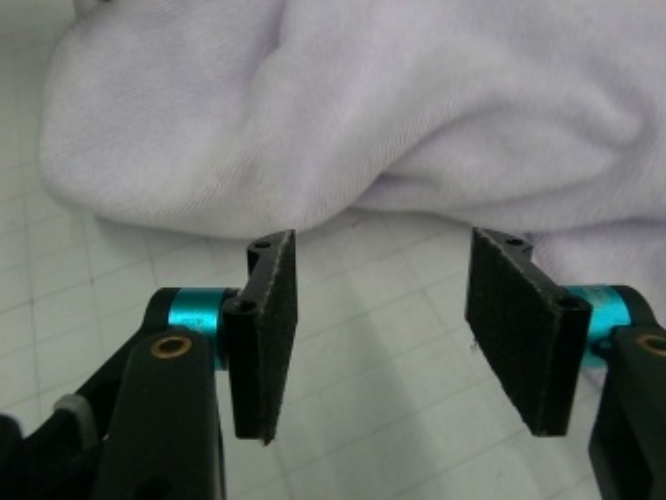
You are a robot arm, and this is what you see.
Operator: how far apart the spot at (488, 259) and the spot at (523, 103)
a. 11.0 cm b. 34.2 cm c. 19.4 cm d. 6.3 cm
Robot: a. 11.0 cm
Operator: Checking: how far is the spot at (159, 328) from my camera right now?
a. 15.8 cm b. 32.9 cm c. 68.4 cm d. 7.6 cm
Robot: d. 7.6 cm
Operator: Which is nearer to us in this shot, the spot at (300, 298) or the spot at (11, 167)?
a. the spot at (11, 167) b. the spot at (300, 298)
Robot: b. the spot at (300, 298)
